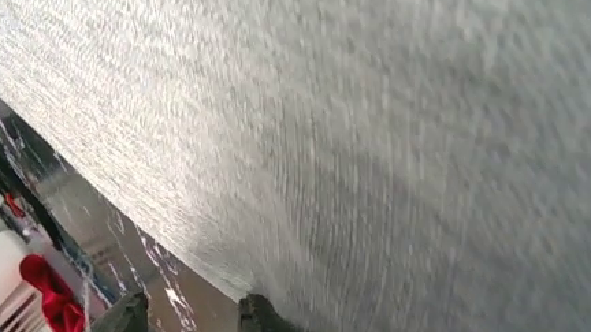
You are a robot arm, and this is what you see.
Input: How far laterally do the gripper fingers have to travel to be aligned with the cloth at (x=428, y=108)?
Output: right 3.0 centimeters
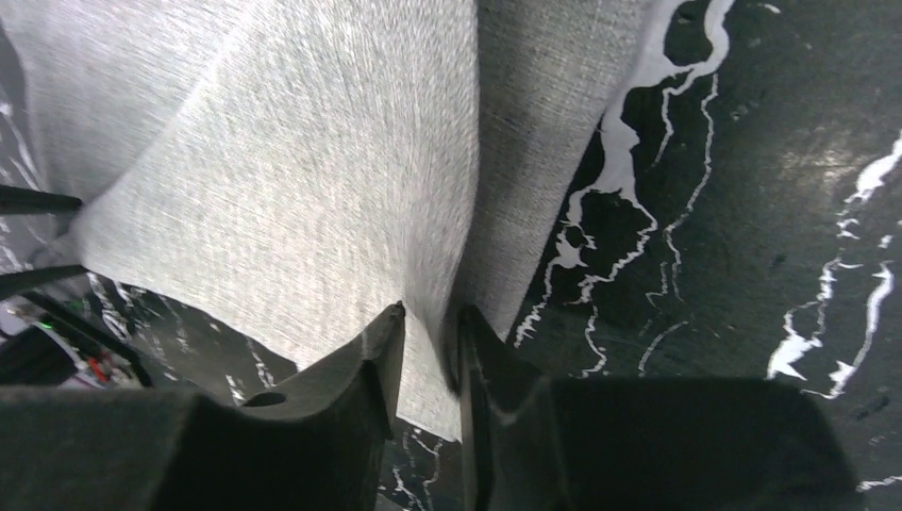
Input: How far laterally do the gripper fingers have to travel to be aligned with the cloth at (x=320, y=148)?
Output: left 3.6 centimeters
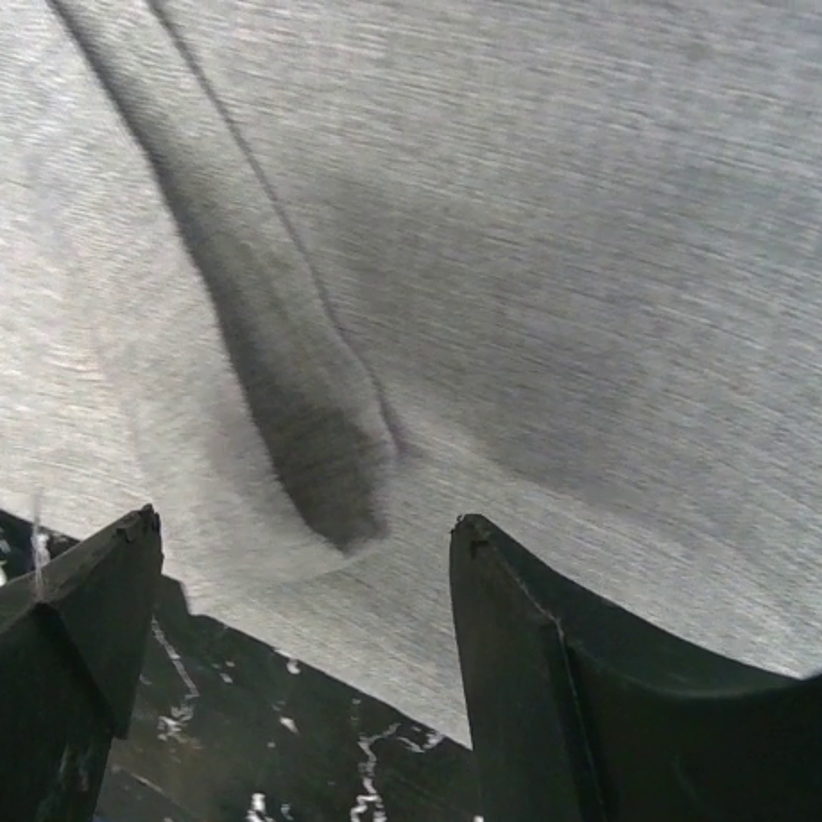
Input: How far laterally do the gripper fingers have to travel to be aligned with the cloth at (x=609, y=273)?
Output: right 5.6 centimeters
